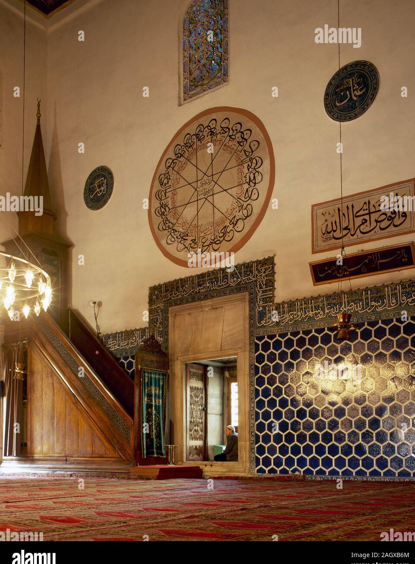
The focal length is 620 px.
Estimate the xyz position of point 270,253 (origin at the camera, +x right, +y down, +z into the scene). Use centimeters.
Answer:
(68, -31, 668)

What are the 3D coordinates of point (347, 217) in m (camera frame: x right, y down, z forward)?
(1.38, -0.64, 6.09)

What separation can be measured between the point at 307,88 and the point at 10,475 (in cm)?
585

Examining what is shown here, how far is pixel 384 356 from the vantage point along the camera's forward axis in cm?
556

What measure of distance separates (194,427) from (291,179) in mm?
3127

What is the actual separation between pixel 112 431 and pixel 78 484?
1738 millimetres

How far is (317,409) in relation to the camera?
19.4 feet

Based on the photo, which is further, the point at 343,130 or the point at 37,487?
the point at 343,130

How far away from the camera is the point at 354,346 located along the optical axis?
228 inches

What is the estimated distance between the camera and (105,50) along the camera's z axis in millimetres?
9304

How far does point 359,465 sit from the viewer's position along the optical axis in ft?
18.1

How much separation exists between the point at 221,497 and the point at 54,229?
258 inches

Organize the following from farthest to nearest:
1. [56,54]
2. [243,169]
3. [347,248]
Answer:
[56,54]
[243,169]
[347,248]

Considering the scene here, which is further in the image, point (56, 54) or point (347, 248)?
point (56, 54)

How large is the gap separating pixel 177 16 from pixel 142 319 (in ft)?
13.6

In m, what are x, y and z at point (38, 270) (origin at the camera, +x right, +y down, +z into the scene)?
(-1.48, -0.10, 5.40)

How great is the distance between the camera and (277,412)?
626cm

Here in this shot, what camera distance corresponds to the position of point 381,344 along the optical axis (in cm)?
559

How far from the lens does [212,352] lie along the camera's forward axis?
7033 millimetres

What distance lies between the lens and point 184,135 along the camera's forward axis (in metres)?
7.94

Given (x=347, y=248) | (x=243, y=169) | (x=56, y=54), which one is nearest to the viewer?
(x=347, y=248)

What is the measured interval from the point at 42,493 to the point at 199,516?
1.97 m
